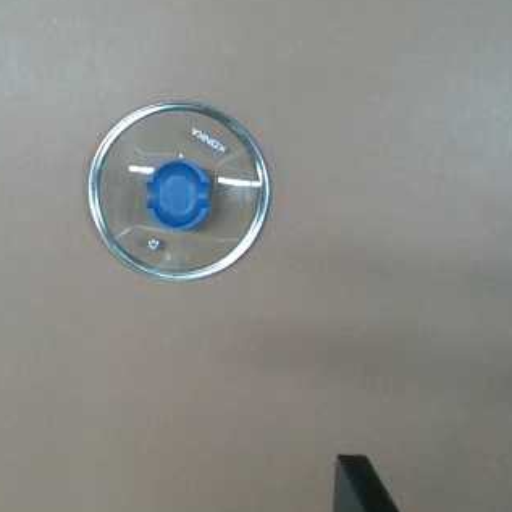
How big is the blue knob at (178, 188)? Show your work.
Physical size ≈ 6.0 cm
Opposite edges: (178, 160), (178, 228)
Size in pixels = 228 - 160 = 68 px
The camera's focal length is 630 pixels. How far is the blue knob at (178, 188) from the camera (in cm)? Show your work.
Depth = focal length × physical size / size in pixels = 630 × 6.0 / 68 = 55.6 cm
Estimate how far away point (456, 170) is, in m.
0.602
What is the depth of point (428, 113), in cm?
59.4
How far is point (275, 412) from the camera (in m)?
0.643
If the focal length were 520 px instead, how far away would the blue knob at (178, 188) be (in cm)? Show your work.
Depth = focal length × physical size / size in pixels = 520 × 6.0 / 68 = 45.9 cm
